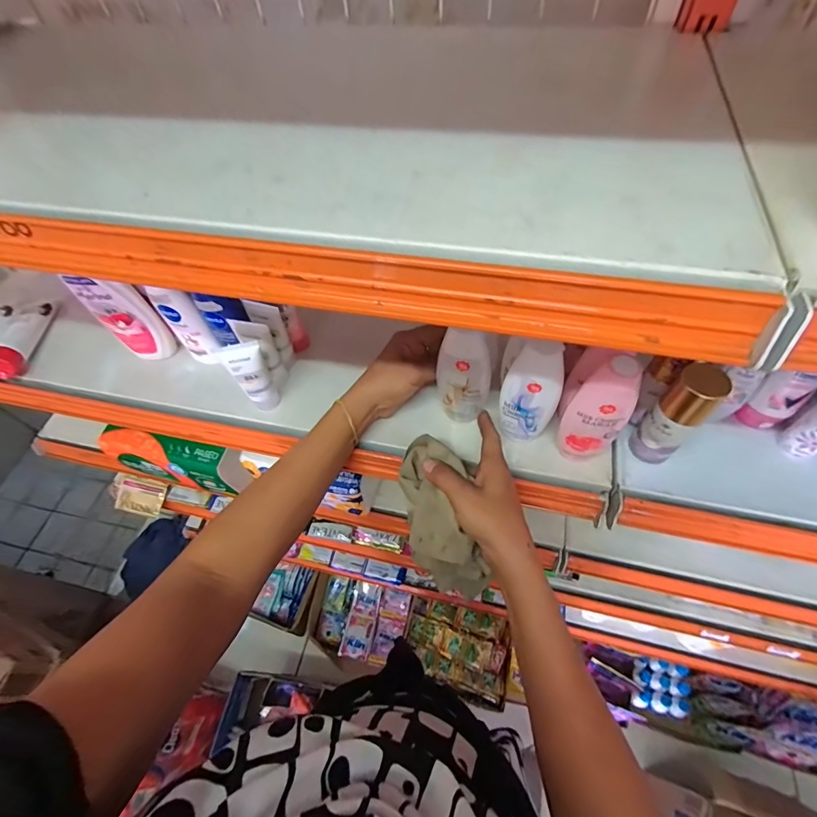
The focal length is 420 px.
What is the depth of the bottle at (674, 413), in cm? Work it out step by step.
Edge pixels: (721, 367), (635, 457)
True span ≈ 10.9 cm
Span in pixels = √((721 - 635)² + (457 - 367)²) = 124 px
Depth = focal length · true span / span in pixels = 420 · 10.9 / 124 = 36.9 cm
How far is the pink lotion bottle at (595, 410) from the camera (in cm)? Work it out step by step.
Edge pixels: (602, 349), (578, 458)
True span ≈ 9.6 cm
Span in pixels = √((602 - 578)² + (458 - 349)²) = 112 px
Depth = focal length · true span / span in pixels = 420 · 9.6 / 112 = 36.0 cm
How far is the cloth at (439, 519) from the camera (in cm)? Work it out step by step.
Edge pixels: (427, 434), (456, 594)
True span ≈ 14.8 cm
Span in pixels = √((456 - 427)² + (594 - 434)²) = 163 px
Depth = focal length · true span / span in pixels = 420 · 14.8 / 163 = 38.1 cm
